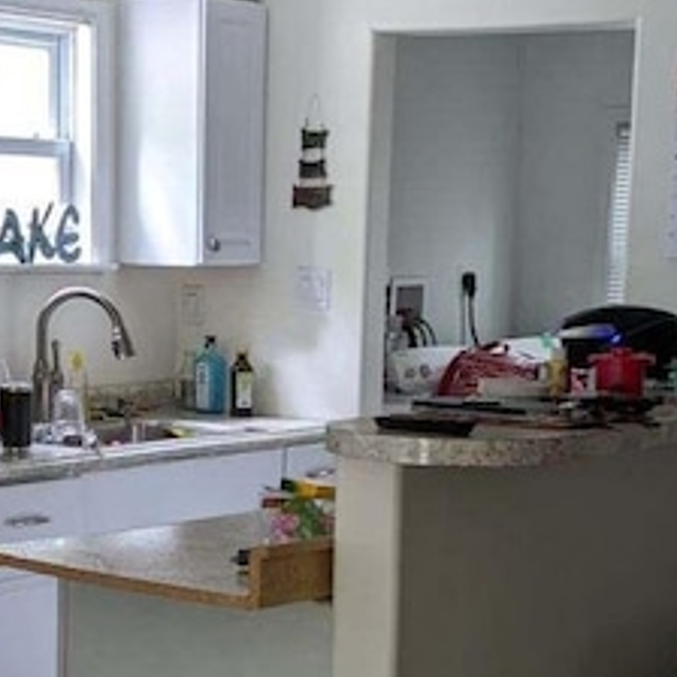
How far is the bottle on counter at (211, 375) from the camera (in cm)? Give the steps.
Edge pixels: (211, 334), (211, 417)
True size ≈ 25.7 cm
Apparent size = 417 - 334 = 83 px
Focal length ≈ 1970 px
Distance = focal length · true size / apparent size = 1970 · 25.7 / 83 = 610.0 cm
